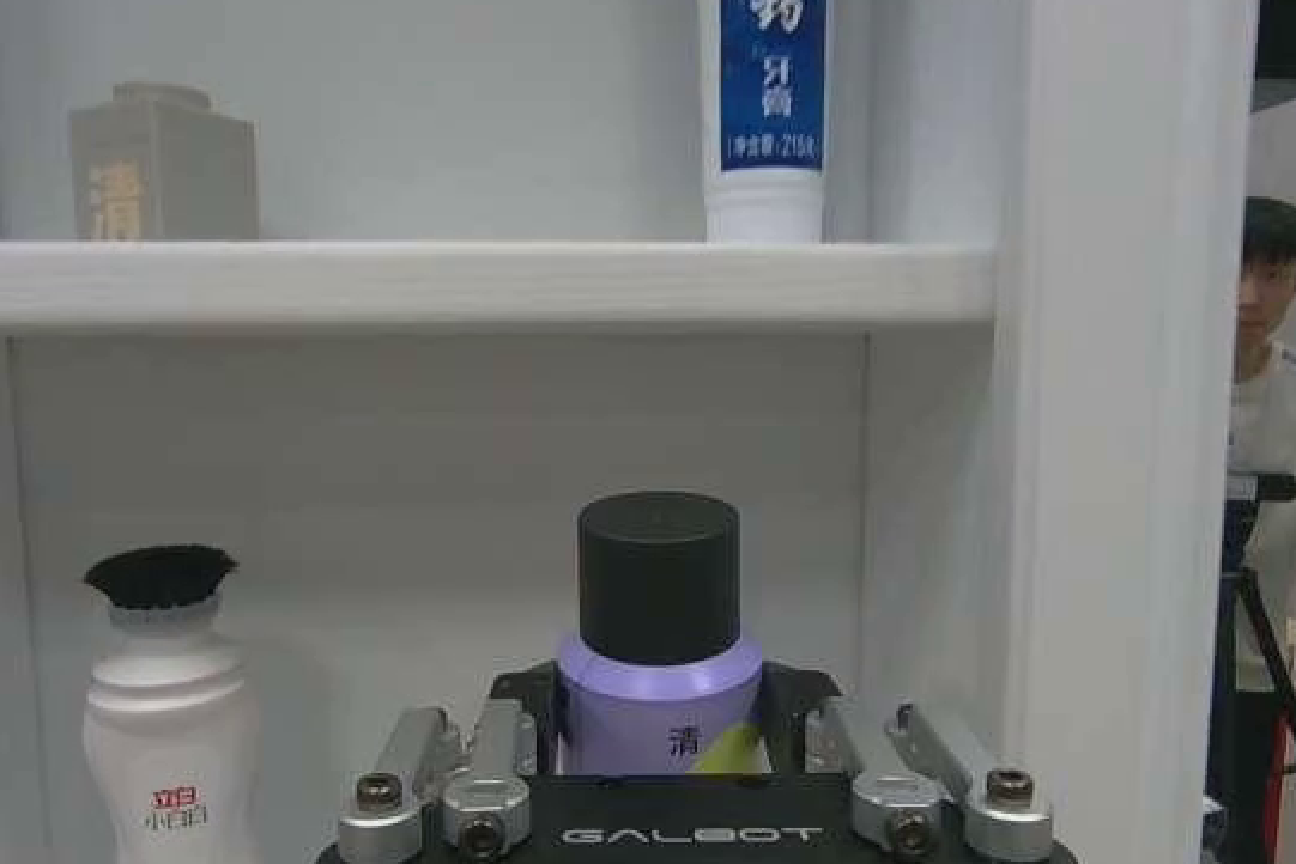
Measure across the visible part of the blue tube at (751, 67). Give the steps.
Actual size ≈ 3.2 cm
Edge pixels: (703, 67), (825, 67)
Apparent size = 825 - 703 = 122 px
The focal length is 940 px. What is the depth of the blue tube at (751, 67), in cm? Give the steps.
Distance = focal length × actual size / apparent size = 940 × 3.2 / 122 = 24.7 cm
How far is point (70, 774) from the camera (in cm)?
29.7
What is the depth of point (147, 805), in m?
0.233
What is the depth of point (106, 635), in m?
0.295
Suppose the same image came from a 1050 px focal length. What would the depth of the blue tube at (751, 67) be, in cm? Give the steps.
Distance = focal length × actual size / apparent size = 1050 × 3.2 / 122 = 27.5 cm
